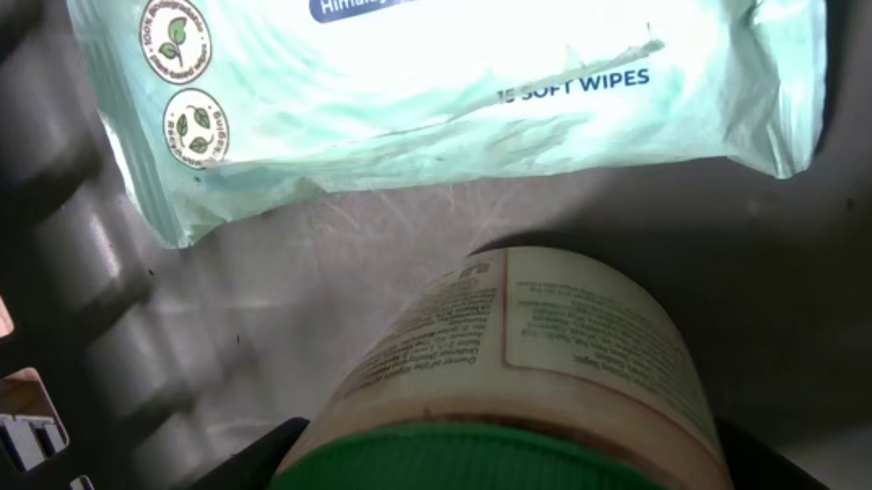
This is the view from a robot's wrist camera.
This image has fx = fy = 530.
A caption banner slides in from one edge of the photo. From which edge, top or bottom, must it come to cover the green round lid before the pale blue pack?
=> Bottom
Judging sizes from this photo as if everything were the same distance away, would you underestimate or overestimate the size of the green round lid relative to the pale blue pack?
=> Overestimate
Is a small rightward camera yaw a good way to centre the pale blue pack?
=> No
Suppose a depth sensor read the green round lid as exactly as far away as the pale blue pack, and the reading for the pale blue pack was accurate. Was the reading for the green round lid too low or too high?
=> Too high
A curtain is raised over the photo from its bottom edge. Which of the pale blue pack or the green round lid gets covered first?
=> The green round lid
